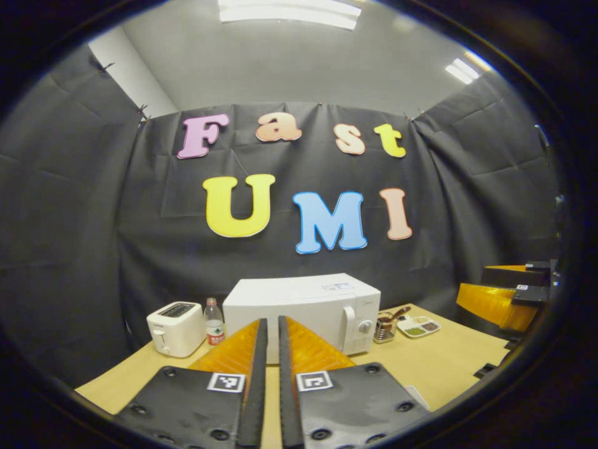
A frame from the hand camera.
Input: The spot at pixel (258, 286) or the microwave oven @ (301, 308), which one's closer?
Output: the microwave oven @ (301, 308)
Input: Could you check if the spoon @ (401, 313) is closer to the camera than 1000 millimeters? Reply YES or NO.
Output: YES
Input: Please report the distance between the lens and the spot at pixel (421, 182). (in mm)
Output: about 1150 millimeters
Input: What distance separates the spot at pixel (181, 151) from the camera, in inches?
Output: about 37.3 inches
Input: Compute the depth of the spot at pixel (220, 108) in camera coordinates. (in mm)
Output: about 1056 millimeters
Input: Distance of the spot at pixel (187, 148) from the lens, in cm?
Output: about 95.9 centimeters
